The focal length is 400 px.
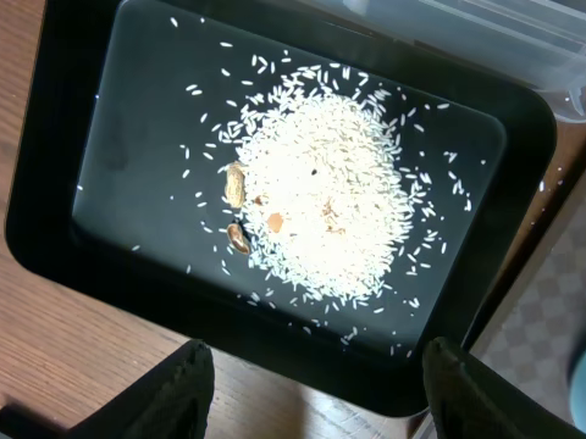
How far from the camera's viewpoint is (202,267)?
0.269m

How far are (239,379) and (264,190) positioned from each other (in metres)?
0.137

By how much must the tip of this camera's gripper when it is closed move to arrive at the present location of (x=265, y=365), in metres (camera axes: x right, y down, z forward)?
(-0.020, 0.050, 0.135)

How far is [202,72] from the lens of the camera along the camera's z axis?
0.247 metres

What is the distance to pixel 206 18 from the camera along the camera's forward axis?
24.0 centimetres

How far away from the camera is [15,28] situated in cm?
26.8

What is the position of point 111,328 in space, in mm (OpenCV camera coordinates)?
(-132, 80, 294)

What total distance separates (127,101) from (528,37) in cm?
22.6

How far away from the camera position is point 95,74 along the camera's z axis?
258mm

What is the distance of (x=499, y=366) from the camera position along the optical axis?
9.51 inches

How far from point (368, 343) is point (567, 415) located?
0.133 m

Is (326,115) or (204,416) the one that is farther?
(326,115)

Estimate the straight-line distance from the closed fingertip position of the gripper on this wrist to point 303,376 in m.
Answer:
0.147

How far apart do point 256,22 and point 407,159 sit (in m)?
0.118

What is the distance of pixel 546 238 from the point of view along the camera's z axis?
0.733 feet

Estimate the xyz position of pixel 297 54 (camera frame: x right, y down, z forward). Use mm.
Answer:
(3, -97, 233)

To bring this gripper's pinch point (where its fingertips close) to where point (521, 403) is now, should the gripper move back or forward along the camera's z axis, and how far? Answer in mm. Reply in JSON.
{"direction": "back", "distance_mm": 35}

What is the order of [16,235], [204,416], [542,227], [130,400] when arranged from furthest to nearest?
[16,235] > [542,227] > [204,416] > [130,400]

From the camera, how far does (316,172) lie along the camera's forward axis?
0.238m

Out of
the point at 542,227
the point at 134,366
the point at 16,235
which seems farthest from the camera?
the point at 134,366

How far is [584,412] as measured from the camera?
0.700ft

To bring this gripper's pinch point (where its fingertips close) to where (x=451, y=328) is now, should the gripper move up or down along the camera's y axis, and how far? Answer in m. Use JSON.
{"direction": "down", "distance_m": 0.030}

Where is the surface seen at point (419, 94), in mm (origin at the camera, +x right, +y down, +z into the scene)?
(73, -72, 224)

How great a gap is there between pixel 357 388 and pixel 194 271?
0.129m

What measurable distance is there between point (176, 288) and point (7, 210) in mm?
109
